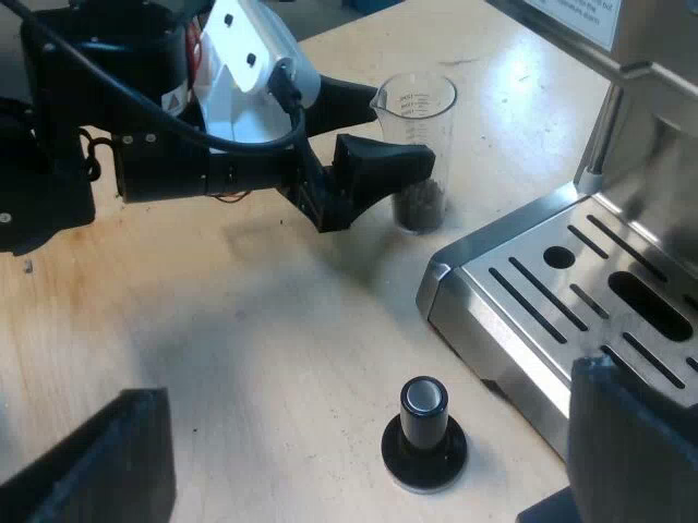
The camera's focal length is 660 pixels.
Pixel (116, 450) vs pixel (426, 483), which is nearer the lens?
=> pixel (116, 450)
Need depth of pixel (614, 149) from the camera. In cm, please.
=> 40.3
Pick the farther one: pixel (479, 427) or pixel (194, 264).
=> pixel (194, 264)
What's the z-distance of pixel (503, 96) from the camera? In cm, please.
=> 61.2
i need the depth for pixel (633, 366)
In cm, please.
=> 36.3
